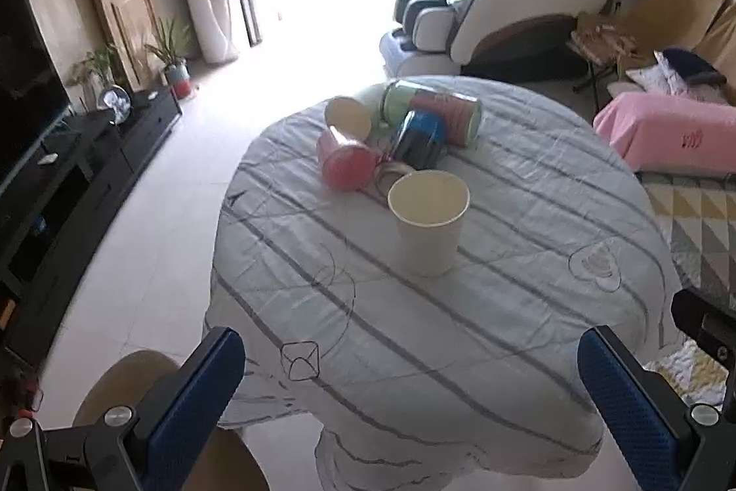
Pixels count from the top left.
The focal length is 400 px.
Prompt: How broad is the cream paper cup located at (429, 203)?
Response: 2.5in

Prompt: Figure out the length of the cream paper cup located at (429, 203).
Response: 4.0in

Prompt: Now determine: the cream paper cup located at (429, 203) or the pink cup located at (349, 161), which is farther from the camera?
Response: the pink cup

